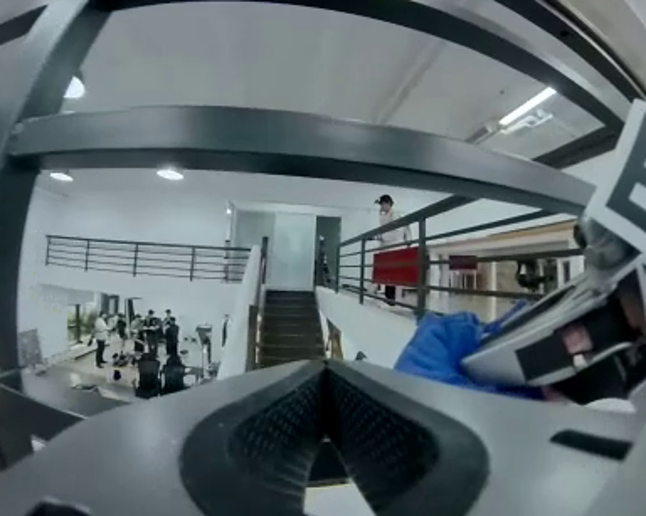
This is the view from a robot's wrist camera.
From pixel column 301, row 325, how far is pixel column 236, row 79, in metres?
4.975
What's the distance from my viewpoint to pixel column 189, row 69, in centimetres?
335.8
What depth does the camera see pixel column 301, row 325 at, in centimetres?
537.0
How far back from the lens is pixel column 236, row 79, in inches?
147.1
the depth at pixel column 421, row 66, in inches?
118.5
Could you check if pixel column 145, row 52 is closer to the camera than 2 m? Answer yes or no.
no
